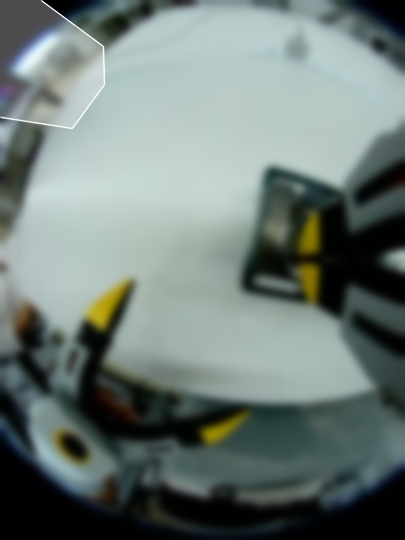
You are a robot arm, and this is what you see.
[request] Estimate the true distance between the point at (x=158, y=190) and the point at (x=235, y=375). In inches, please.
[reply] Roughly 10.0 inches
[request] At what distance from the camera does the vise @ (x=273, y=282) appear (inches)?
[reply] Roughly 7.3 inches
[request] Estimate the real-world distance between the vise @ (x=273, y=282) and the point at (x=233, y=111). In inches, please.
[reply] Roughly 8.4 inches
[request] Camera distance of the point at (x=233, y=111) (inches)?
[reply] Roughly 6.6 inches
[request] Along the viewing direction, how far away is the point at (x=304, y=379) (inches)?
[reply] Roughly 7.8 inches
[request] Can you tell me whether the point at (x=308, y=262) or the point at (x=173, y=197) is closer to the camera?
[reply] The point at (x=308, y=262)
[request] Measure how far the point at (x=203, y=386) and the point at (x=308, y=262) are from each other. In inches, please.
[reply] Roughly 9.1 inches
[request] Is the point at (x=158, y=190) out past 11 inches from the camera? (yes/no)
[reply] No
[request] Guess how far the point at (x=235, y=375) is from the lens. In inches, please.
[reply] Roughly 8.1 inches
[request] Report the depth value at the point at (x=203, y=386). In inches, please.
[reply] Roughly 8.4 inches
